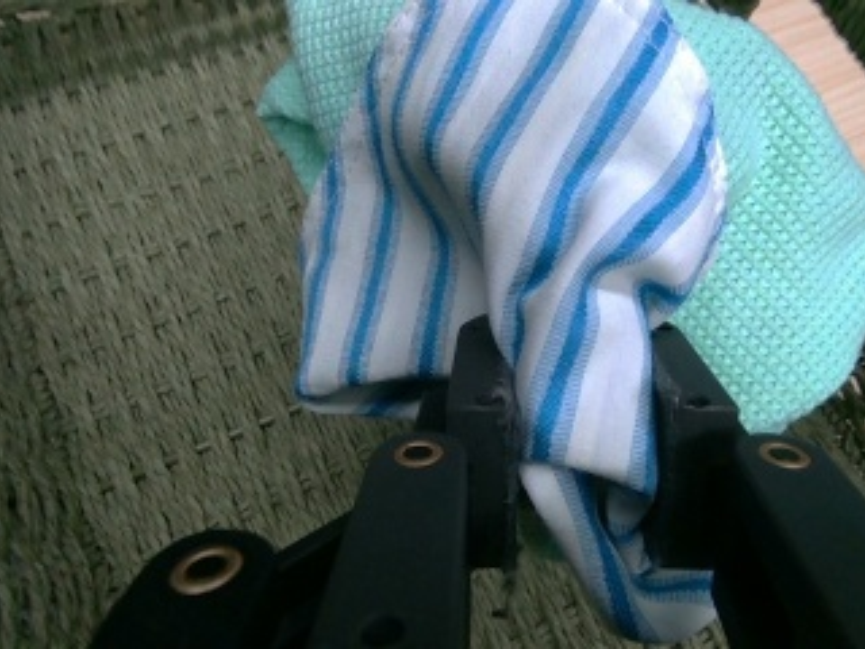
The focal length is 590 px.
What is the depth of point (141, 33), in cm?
24.3
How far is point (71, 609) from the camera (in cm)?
17.0
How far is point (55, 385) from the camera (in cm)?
19.8
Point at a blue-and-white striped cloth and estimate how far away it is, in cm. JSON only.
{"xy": [520, 193], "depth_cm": 8.4}
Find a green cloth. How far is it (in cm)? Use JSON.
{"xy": [823, 247], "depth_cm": 10.2}
